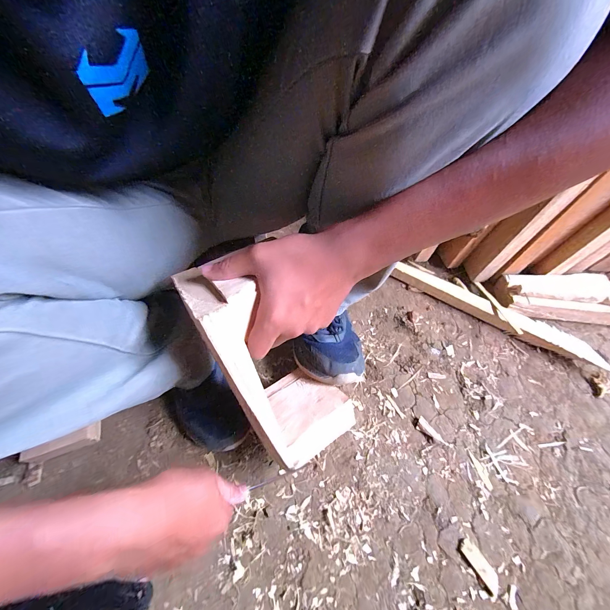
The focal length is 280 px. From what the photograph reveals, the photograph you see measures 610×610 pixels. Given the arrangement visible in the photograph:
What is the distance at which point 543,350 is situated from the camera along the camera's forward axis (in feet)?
1.680

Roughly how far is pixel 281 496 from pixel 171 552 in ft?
0.679

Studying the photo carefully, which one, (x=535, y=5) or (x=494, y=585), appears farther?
(x=494, y=585)

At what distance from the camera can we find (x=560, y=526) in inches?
15.06

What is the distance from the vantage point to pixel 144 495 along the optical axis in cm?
21.7

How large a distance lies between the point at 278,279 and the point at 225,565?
40.2cm

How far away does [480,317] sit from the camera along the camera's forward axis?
53.6cm

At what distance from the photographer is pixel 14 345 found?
0.154m

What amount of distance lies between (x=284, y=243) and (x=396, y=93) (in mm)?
126

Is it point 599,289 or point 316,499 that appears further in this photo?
point 599,289

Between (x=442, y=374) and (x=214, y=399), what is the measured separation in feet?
1.280

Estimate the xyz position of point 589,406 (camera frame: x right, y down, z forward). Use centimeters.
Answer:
(47.0, 16.7, 46.4)

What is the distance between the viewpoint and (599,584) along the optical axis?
1.157ft

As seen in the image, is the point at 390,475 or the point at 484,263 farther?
the point at 484,263

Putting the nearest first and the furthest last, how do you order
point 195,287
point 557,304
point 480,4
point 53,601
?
1. point 480,4
2. point 195,287
3. point 53,601
4. point 557,304

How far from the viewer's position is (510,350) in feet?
1.701

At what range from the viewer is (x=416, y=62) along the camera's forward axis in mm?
143

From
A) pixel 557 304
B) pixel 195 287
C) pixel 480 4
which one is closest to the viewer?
pixel 480 4

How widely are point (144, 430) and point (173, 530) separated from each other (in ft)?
0.907

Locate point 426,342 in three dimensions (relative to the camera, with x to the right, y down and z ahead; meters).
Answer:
(0.231, 0.070, 0.531)

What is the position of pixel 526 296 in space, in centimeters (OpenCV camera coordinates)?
(41.0, -1.7, 51.6)

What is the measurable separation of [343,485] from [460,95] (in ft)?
1.524

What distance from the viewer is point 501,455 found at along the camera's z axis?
426 mm
